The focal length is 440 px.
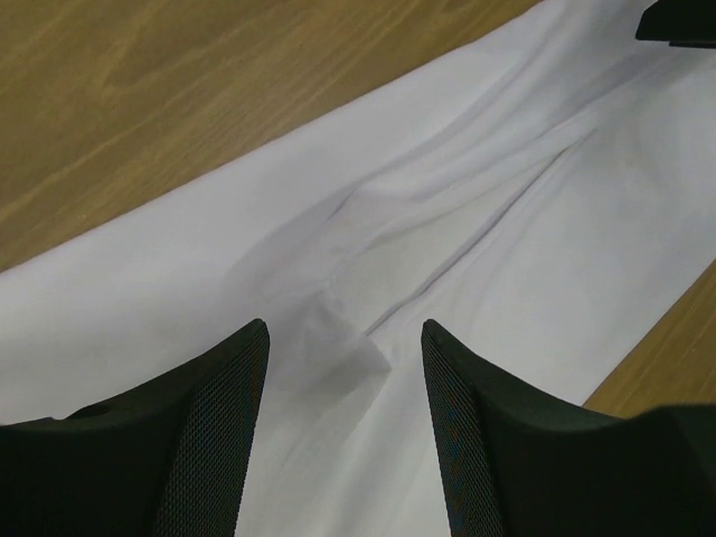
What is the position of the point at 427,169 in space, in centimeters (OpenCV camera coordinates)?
(3.5, -5.5, 23.0)

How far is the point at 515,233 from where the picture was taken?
0.248 m

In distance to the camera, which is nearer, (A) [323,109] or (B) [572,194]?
(A) [323,109]

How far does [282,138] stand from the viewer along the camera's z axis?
206 mm

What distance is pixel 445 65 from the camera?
23.3cm

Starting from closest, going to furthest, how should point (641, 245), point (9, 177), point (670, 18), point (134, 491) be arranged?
point (134, 491) < point (9, 177) < point (670, 18) < point (641, 245)

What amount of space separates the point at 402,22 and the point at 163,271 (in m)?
0.172

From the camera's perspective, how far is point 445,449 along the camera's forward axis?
10.8cm

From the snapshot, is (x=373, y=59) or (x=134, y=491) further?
(x=373, y=59)

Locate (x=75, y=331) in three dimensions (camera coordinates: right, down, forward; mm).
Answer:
(-118, 24, 180)

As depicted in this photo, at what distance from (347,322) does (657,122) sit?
24.5 cm

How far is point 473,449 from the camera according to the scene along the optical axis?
3.16 inches

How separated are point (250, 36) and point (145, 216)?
0.096m

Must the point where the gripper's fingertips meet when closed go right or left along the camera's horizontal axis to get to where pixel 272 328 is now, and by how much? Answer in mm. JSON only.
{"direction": "left", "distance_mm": 35}

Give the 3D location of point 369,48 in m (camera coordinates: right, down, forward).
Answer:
(0.004, -0.114, 0.220)

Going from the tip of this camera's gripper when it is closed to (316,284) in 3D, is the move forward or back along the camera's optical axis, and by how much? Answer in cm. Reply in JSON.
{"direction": "forward", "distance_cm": 6.2}

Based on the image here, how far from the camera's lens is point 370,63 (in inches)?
8.69

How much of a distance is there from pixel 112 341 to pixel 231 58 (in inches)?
5.36

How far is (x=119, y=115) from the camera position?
0.185 metres

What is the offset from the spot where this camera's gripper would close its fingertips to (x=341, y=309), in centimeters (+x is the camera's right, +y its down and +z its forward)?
(-0.3, -0.1, 6.7)

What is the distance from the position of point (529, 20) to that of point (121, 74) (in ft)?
0.720

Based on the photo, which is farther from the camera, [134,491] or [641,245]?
[641,245]

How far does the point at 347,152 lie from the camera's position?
0.216 metres

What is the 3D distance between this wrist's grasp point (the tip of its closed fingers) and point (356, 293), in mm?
70

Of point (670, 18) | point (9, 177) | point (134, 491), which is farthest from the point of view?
point (670, 18)

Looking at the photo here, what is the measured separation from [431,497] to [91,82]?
25.5 cm

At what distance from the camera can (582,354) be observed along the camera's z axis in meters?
0.265
